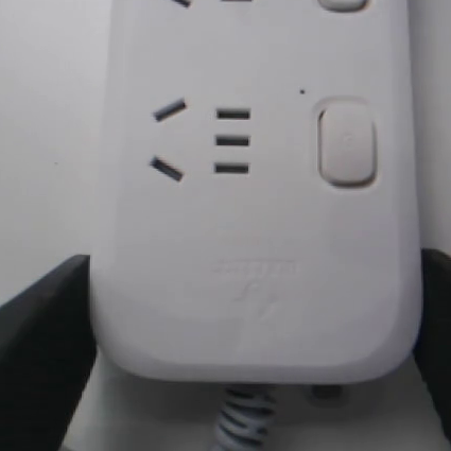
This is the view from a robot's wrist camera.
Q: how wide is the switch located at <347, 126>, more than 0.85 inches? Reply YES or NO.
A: NO
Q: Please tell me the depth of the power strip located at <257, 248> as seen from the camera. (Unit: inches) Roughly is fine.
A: 4 inches
